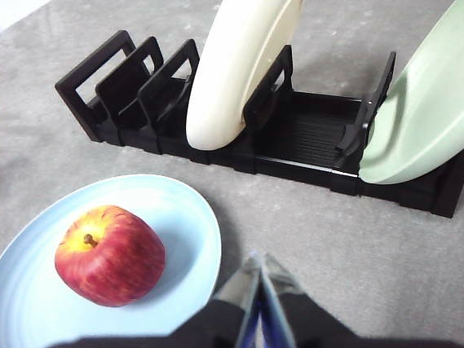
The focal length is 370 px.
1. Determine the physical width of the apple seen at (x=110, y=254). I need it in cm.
7.3 centimetres
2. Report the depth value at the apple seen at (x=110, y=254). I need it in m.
0.248 metres
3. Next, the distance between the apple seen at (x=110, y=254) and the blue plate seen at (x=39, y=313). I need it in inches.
4.5 inches
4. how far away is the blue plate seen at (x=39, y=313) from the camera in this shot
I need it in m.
0.305 metres
